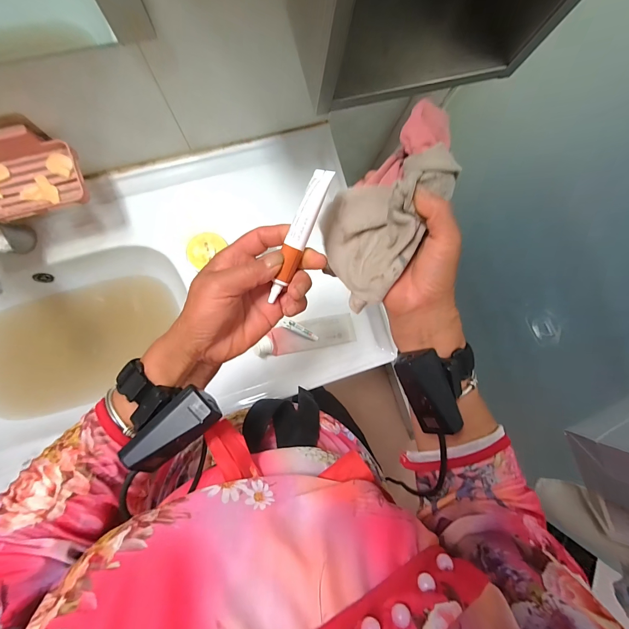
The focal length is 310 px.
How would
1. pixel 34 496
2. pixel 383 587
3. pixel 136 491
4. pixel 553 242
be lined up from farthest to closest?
1. pixel 553 242
2. pixel 136 491
3. pixel 34 496
4. pixel 383 587

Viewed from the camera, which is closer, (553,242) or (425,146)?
(425,146)

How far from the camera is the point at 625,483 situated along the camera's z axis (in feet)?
0.93

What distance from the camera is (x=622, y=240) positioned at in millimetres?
404

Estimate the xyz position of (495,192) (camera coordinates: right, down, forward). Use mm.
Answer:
(331, -222, 560)

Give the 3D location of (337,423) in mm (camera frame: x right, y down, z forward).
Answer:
(32, 151, 426)

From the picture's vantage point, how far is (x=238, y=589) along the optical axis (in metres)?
0.17

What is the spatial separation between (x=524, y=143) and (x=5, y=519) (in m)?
0.74

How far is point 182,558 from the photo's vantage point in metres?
0.18

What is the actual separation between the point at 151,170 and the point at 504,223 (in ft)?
2.07

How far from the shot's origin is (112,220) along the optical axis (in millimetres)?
541

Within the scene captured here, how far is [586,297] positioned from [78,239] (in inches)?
32.69

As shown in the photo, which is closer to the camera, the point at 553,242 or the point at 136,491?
the point at 136,491

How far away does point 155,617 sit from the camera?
0.496ft

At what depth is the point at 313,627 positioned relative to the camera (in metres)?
0.16

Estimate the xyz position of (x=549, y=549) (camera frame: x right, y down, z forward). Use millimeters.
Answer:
(178, 178, 233)

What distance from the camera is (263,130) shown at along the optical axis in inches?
21.27

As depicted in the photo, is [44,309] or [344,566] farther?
[44,309]

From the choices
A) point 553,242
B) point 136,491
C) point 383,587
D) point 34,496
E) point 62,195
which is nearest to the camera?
point 383,587

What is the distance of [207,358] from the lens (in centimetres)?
26.4

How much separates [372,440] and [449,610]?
65.4 cm

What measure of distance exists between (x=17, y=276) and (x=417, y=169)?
0.66 m

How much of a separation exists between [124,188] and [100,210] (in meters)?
0.06
